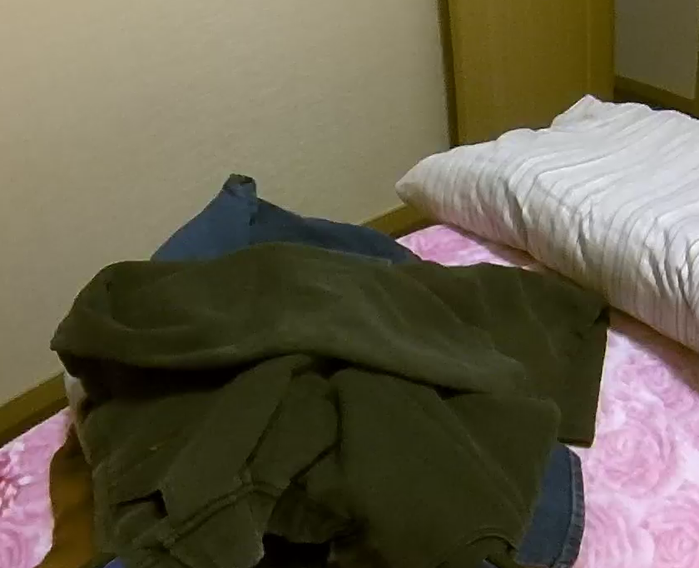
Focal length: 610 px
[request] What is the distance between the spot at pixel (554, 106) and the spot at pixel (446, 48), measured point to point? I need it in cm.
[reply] 60.8
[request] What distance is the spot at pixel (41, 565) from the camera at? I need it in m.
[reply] 0.503
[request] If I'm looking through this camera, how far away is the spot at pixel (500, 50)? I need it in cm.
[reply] 206.3
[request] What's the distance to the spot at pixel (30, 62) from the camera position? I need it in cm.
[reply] 125.3
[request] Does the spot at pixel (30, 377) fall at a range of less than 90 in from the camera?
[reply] Yes
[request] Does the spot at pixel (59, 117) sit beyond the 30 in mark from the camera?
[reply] Yes
